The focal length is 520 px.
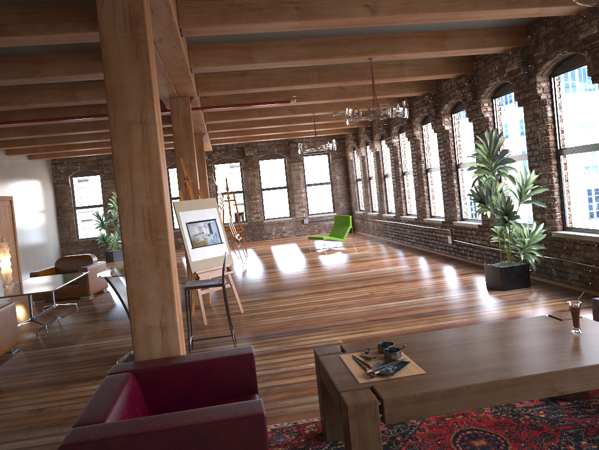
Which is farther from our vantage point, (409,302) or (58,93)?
(58,93)

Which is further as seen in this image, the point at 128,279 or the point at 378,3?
the point at 378,3

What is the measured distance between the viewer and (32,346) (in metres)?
6.24

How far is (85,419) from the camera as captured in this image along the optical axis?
2381 mm

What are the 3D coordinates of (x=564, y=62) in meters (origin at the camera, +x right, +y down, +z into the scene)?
(3.26, -1.70, 6.38)

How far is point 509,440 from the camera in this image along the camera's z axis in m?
2.93

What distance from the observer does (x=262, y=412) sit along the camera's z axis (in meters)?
2.26

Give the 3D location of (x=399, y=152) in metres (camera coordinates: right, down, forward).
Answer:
(2.42, -1.18, 12.50)

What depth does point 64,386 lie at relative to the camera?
4673mm

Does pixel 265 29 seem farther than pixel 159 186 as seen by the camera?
Yes

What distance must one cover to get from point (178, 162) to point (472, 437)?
5682mm

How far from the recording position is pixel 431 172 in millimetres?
10834

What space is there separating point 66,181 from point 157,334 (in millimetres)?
14384

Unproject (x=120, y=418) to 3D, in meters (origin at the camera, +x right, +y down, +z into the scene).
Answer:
(-0.87, 1.05, 2.50)

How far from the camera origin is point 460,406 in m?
2.44

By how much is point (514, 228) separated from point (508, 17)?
112 inches

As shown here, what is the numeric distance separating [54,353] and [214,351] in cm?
353

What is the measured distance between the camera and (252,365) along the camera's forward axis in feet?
10.2

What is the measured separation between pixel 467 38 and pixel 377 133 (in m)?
6.91

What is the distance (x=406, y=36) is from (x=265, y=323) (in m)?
3.97

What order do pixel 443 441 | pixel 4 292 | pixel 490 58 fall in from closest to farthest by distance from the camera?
1. pixel 443 441
2. pixel 4 292
3. pixel 490 58

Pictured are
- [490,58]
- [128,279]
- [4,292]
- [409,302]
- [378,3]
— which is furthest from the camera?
[490,58]

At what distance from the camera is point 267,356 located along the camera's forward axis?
16.2 feet
